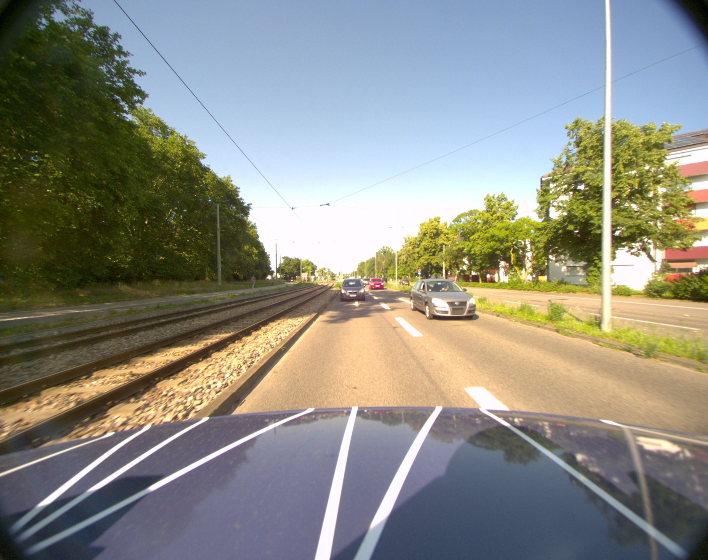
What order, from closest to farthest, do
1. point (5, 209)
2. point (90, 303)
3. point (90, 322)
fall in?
1. point (90, 322)
2. point (5, 209)
3. point (90, 303)

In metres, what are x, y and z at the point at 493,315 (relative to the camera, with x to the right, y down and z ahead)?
(5.16, 1.22, 9.27)

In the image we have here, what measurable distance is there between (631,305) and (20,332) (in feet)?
76.3

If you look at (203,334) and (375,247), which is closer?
(203,334)

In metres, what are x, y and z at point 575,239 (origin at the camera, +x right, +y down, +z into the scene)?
(17.40, -3.44, 19.70)

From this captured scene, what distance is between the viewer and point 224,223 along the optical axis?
31.7 meters

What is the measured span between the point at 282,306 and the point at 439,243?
56.1 metres

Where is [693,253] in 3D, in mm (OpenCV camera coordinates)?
(32532, -2820, 23957)

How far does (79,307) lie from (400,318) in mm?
15191

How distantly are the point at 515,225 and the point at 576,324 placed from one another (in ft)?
81.7

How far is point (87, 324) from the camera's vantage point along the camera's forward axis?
26.2ft

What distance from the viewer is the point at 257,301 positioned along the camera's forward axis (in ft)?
59.4

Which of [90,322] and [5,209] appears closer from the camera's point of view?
[90,322]

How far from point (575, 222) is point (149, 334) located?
2464cm

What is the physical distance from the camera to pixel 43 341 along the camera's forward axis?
6.60 metres

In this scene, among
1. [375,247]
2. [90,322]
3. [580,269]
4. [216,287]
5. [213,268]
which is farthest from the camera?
[375,247]

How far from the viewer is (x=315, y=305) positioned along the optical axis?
14.5m

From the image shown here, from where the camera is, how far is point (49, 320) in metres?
8.61

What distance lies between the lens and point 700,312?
32.5ft

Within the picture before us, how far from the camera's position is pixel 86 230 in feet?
56.0

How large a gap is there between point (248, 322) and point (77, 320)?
17.0ft

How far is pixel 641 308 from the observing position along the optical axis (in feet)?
37.0

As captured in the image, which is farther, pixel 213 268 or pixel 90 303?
pixel 213 268
